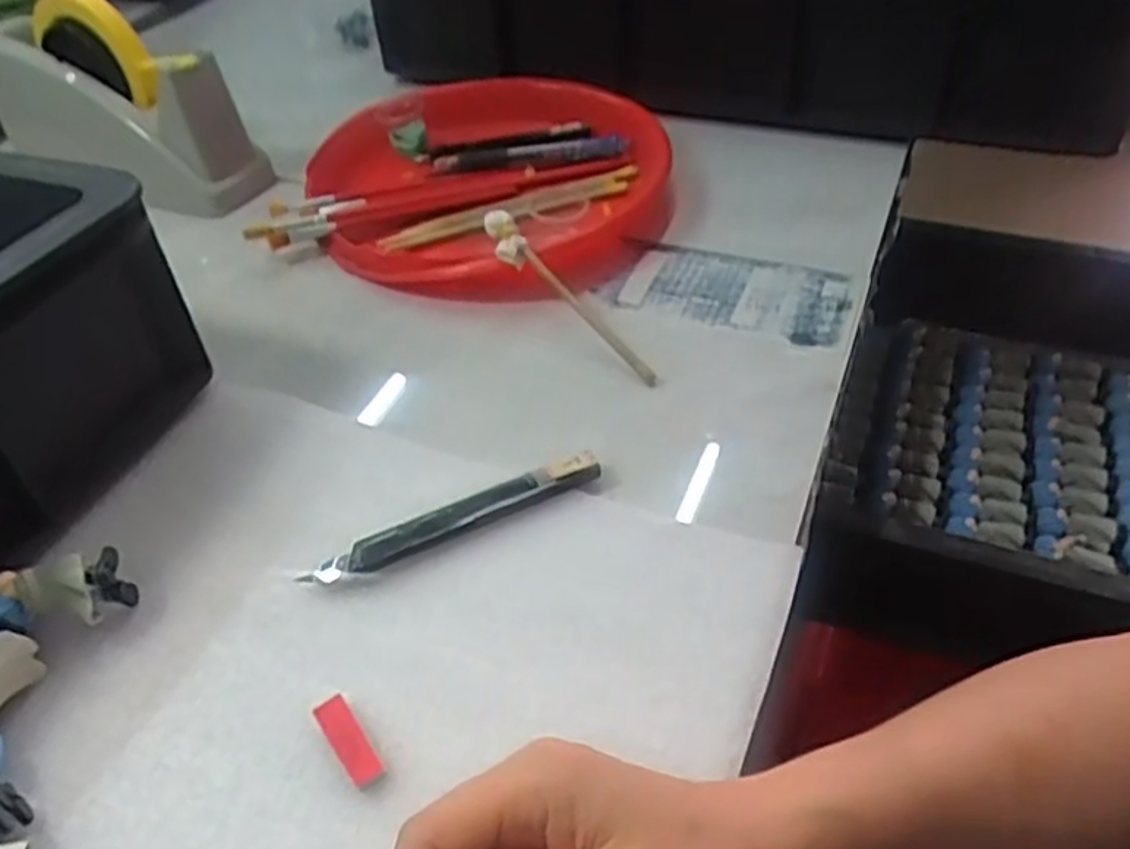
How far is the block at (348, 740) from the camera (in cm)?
31.9
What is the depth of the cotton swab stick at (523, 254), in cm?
48.9
